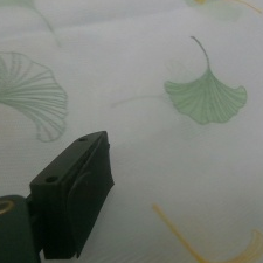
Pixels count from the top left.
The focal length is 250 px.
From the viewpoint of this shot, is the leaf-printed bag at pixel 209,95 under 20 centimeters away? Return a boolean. True
